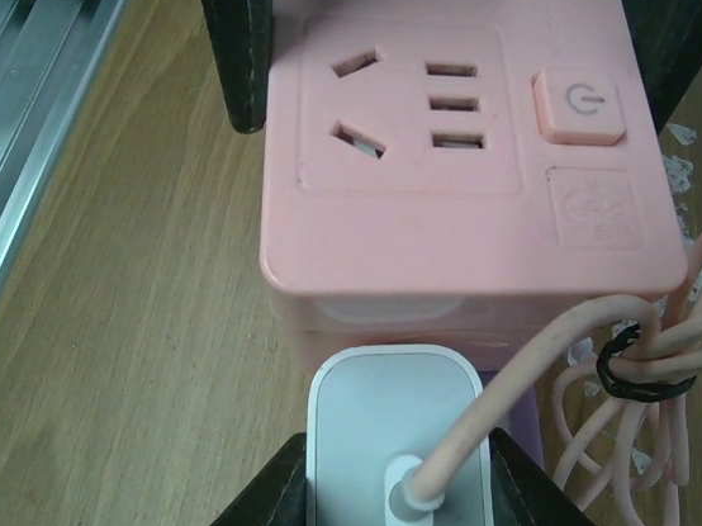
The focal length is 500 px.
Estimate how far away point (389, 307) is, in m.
0.065
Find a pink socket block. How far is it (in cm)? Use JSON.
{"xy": [465, 181], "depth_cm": 6.8}
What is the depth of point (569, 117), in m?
0.071
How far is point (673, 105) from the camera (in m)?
0.083
